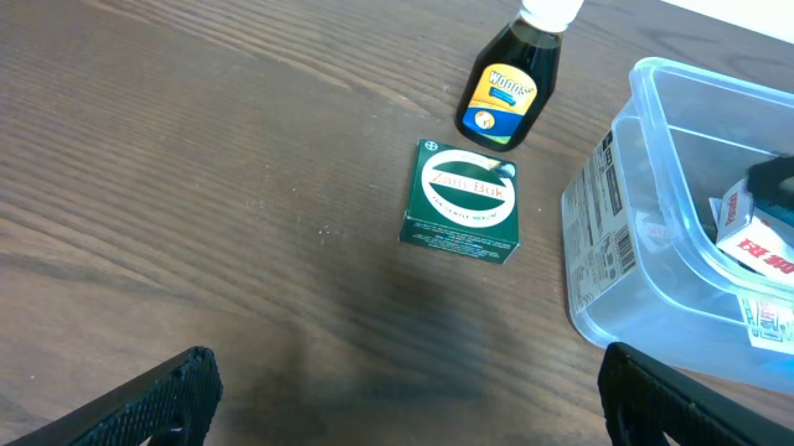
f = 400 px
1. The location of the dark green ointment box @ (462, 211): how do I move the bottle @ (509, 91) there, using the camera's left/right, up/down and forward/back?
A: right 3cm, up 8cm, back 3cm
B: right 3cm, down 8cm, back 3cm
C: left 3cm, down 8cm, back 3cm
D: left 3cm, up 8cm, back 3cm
C
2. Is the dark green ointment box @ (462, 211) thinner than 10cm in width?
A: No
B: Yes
B
